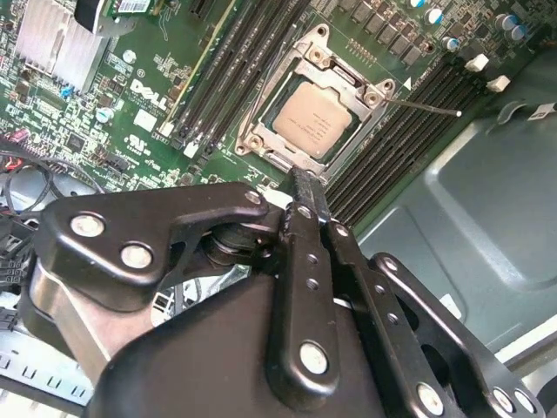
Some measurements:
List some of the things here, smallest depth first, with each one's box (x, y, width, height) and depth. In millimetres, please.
1. silver metal heatsink: [16, 0, 92, 91], 214 mm
2. green computer motherboard: [0, 0, 557, 231], 241 mm
3. black RAM module: [326, 57, 161, 169], 243 mm

